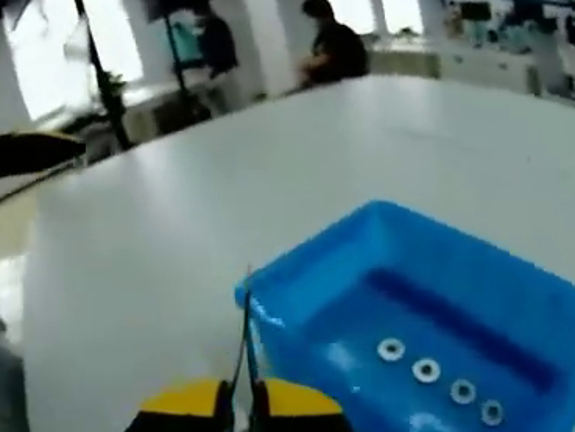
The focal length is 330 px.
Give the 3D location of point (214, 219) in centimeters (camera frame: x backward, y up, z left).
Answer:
(-34.6, -0.3, 7.8)

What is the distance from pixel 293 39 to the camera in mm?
3530

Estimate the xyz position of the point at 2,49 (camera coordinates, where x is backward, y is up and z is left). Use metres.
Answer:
(-2.354, 1.991, 3.185)

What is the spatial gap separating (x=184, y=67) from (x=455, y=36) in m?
4.68

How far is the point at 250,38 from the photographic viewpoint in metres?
4.02

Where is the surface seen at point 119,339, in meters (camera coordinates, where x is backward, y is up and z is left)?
(-0.206, -0.091, 0.120)

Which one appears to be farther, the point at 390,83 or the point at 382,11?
the point at 382,11

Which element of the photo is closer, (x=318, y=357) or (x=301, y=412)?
(x=301, y=412)

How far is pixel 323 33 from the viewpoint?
194.3 centimetres

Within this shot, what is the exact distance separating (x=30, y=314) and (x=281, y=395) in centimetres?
27.8

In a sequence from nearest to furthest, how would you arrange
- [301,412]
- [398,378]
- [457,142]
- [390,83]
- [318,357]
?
[301,412] < [318,357] < [398,378] < [457,142] < [390,83]

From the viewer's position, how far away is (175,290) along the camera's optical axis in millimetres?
250

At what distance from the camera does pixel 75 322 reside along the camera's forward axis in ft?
0.73

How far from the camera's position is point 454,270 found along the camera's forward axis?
184 mm

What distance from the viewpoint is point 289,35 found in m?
3.47

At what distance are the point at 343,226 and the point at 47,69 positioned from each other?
4.20 metres

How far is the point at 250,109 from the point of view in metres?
0.84

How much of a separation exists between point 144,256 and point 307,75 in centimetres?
207.9

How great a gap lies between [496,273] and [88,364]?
0.27 m

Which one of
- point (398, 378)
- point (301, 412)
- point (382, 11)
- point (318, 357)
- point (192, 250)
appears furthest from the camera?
point (382, 11)

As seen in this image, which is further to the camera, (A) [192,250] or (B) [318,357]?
(A) [192,250]

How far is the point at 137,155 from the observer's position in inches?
25.47

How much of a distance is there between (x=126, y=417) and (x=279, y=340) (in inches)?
4.16
